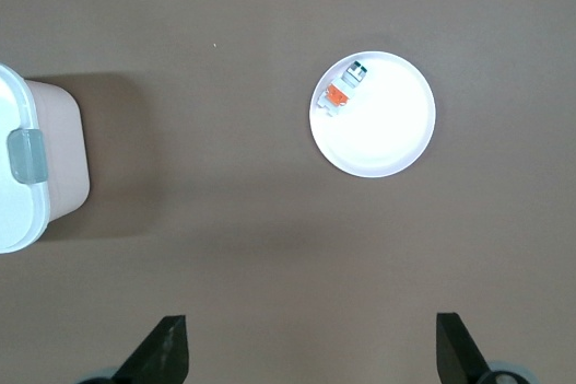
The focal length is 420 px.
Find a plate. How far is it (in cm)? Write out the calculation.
Position in the image: (379, 132)
Edge pixels: (309, 114), (435, 114)
Size in the image = 435 - 309 = 126 px
Actual size ≈ 18.6 cm
Distance = focal length · actual size / size in the image = 420 · 18.6 / 126 = 62.0 cm
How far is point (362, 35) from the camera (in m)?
0.63
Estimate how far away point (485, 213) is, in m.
0.65
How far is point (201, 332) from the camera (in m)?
0.69
